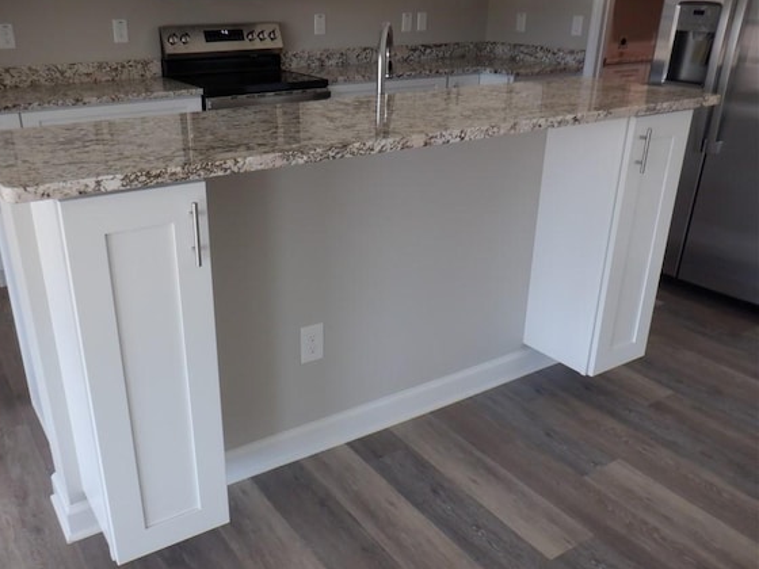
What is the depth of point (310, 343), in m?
2.07
